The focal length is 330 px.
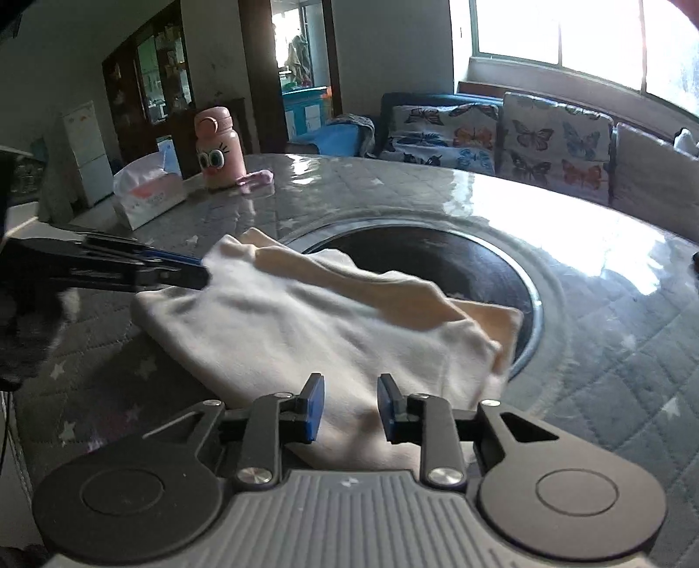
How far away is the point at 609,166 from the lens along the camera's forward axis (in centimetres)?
113.1

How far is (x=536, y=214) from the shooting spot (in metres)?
0.378

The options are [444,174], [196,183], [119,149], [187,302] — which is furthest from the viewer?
[119,149]

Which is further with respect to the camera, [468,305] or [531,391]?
[468,305]

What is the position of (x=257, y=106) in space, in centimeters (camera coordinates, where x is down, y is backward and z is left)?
(-166.3, -231.8, 78.3)

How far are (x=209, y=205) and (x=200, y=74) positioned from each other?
2.937 metres

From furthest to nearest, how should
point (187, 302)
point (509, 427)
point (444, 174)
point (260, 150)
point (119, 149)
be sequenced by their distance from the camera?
point (119, 149) → point (260, 150) → point (444, 174) → point (187, 302) → point (509, 427)

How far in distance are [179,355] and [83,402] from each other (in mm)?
118

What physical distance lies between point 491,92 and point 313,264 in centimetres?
204.5

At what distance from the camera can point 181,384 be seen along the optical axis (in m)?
0.213

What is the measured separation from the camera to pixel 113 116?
3.194 meters

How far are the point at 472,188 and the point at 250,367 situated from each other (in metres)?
0.423

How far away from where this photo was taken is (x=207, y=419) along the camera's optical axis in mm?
76

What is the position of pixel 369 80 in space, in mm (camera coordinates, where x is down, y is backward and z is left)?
(-1447, -1753, -132)

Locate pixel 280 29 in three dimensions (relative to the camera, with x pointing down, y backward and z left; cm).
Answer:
(-336.0, -287.1, 84.6)

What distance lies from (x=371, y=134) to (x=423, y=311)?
1.663 meters

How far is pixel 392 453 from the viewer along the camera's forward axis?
135mm

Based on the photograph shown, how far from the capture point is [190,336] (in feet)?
0.689

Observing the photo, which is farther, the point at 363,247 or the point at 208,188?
the point at 208,188

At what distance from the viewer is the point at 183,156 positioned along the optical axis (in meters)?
2.764

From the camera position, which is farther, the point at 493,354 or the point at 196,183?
the point at 196,183

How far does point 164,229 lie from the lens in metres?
0.440

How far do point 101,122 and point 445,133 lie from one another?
452.9 centimetres
